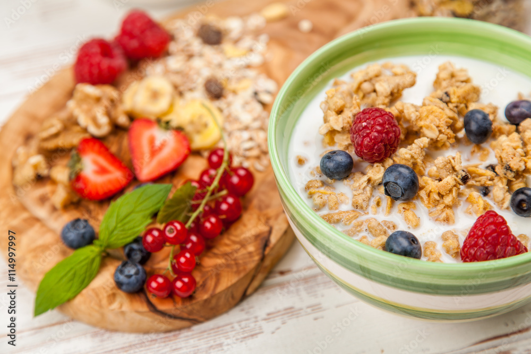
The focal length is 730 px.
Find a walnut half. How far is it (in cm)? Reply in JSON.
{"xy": [97, 109], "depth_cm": 35.3}
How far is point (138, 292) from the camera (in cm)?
30.0
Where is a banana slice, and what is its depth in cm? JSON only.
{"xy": [197, 122], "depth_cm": 35.0}
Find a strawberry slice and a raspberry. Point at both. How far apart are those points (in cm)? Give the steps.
Strawberry slice: pixel (97, 171), depth: about 32.9 cm
Raspberry: pixel (490, 240), depth: about 23.8 cm
Difference across the image: about 15.1 cm
Depth difference = 32.9 - 23.8 = 9.1 cm
Distance = sqrt(difference across the image^2 + depth difference^2) = sqrt(15.1^2 + 9.1^2) = 17.6 cm
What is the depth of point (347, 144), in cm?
27.0
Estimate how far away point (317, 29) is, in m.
0.383
